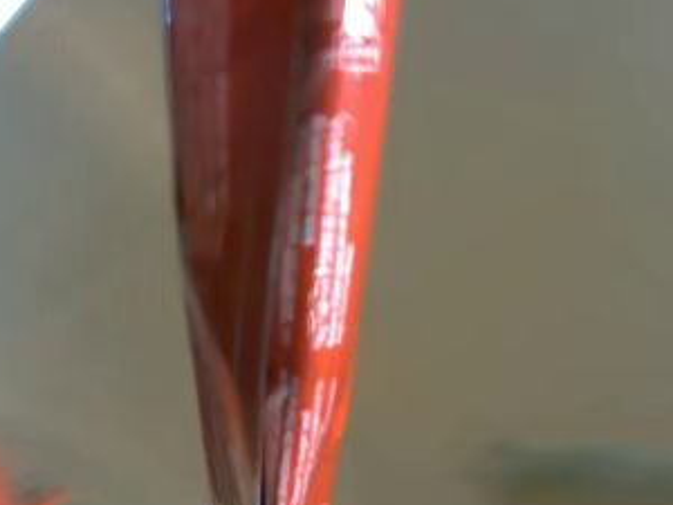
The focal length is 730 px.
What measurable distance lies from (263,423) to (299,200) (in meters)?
0.027

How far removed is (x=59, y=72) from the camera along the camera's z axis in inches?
15.27

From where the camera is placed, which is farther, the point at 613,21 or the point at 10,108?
the point at 613,21

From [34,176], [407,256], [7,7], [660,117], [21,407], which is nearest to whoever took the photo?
[7,7]

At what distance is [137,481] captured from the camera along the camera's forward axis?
40.1 centimetres

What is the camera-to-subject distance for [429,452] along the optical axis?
0.708 metres

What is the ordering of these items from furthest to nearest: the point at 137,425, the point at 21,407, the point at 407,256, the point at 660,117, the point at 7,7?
1. the point at 407,256
2. the point at 660,117
3. the point at 137,425
4. the point at 21,407
5. the point at 7,7

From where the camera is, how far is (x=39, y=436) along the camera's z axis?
0.352 metres

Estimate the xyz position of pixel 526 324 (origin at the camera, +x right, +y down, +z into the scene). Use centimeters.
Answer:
(15.8, 6.1, 62.6)

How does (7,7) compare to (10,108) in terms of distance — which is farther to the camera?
(10,108)

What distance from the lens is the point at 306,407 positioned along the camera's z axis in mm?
87

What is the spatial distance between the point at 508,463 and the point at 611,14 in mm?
586

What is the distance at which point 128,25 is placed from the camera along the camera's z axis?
43.6 centimetres

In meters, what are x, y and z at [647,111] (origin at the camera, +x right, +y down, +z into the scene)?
(0.174, -0.079, 0.430)

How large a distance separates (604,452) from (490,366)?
0.619 ft

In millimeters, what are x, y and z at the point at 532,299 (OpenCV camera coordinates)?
(156, 39, 599)

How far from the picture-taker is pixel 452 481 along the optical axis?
0.741 meters

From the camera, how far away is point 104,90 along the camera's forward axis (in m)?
0.414

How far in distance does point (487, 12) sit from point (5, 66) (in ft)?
0.833

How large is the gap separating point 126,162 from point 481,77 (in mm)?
213

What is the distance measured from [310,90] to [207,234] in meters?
0.022

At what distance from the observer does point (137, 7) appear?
444 millimetres

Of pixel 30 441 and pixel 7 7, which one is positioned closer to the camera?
pixel 7 7
